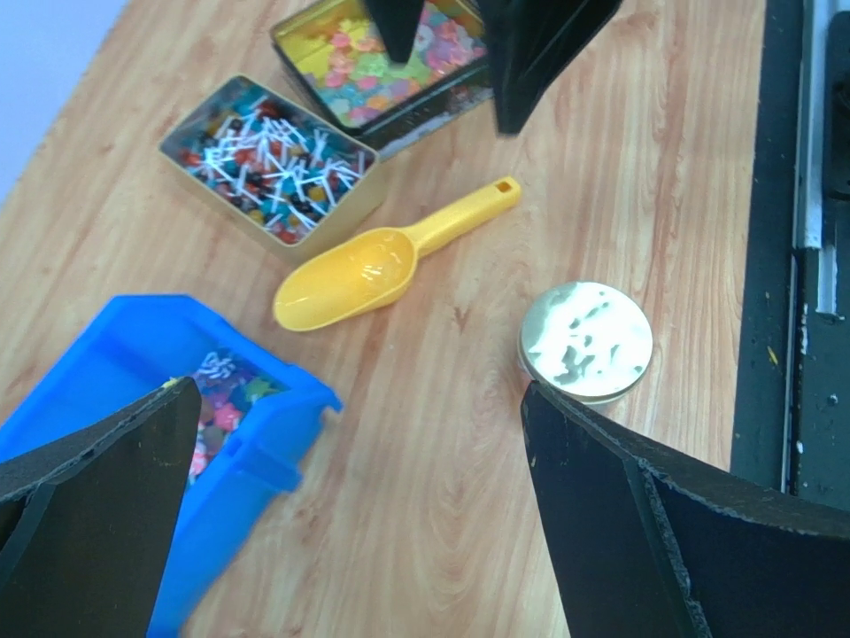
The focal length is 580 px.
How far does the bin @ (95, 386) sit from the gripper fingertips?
324 mm.
